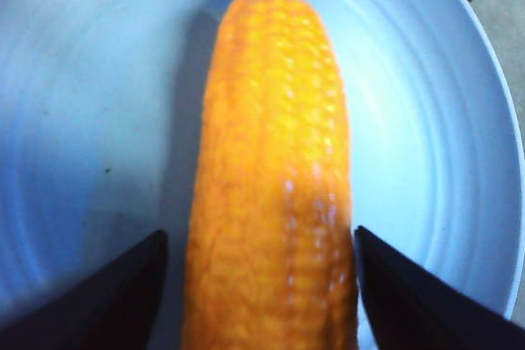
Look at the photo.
Under 1 centimeter from my fingertips to the corn? Write 1 for yes and 0 for no.
0
